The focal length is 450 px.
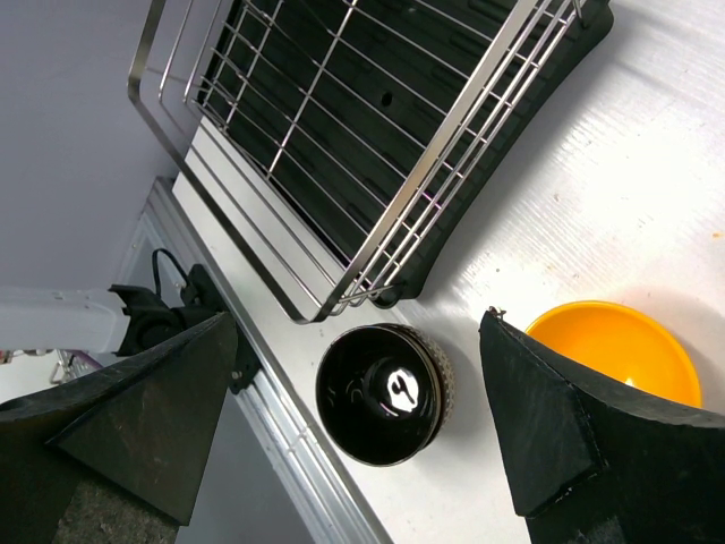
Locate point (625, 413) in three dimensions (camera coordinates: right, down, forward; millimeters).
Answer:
(40, 22, 69)

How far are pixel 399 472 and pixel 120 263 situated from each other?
0.668 metres

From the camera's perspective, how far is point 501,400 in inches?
4.80

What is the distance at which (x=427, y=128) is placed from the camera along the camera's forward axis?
398 mm

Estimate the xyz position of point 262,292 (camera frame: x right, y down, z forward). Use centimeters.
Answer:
(-14.3, 3.0, 58.4)

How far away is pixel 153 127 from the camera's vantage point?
1.551 ft

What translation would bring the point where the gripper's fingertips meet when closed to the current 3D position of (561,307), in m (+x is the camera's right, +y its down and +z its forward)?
(0.132, 0.007, 0.148)

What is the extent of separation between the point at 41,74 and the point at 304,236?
39.7 centimetres

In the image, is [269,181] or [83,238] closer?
[269,181]

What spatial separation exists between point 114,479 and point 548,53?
334mm

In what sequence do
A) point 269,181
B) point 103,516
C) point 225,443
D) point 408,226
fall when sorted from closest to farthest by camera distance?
point 103,516, point 408,226, point 269,181, point 225,443

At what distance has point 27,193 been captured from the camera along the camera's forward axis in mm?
645

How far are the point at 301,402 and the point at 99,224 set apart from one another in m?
0.495

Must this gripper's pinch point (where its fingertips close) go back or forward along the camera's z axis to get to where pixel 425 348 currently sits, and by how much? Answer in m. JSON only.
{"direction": "forward", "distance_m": 0.211}

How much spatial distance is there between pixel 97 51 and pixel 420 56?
0.446 metres

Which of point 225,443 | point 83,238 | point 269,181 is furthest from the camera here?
point 83,238

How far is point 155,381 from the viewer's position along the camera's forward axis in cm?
9.5

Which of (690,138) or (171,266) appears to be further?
(171,266)

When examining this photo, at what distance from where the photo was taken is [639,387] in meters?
0.299

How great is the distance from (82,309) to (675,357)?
21.04 inches

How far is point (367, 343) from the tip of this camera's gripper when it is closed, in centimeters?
24.9

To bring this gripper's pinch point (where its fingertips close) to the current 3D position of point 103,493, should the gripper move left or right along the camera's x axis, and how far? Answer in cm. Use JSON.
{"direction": "left", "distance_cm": 4.2}

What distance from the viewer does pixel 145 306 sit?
0.530 m

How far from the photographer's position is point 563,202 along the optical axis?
35.0 centimetres

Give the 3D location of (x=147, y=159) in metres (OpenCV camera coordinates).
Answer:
(-0.364, -0.180, 0.719)

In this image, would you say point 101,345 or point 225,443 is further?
point 225,443

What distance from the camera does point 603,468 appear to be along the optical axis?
69 millimetres
